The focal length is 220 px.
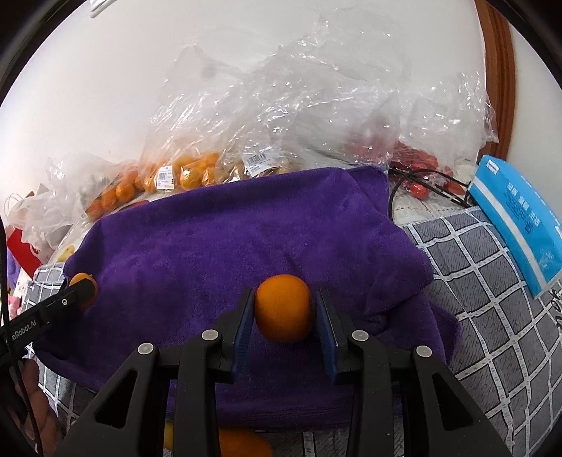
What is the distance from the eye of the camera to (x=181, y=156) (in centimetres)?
29.1

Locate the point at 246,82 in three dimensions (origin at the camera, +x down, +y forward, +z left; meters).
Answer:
(-0.230, 0.253, 0.057)

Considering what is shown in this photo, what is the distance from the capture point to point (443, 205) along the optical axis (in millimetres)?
200

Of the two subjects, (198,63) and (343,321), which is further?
(198,63)

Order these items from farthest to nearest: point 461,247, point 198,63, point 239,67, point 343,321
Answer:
point 239,67 → point 198,63 → point 461,247 → point 343,321

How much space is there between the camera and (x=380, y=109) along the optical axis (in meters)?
0.179

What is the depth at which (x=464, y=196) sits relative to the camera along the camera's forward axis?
0.206 meters

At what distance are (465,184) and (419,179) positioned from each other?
91 mm

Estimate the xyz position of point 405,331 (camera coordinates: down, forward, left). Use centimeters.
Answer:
(5.2, 10.0, -6.8)

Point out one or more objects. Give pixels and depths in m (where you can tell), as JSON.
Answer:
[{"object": "black cable", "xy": [437, 190]}, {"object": "blue packet", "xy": [516, 221]}, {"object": "towel", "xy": [228, 239], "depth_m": 0.202}]

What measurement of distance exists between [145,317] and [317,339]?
138mm

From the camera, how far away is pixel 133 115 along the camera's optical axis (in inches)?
11.75

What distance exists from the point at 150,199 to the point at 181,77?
0.666ft

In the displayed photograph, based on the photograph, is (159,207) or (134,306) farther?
(159,207)

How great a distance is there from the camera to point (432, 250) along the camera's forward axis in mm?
162

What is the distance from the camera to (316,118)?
8.10 inches

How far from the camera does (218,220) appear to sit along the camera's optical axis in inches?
8.83

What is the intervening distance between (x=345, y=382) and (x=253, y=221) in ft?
0.573
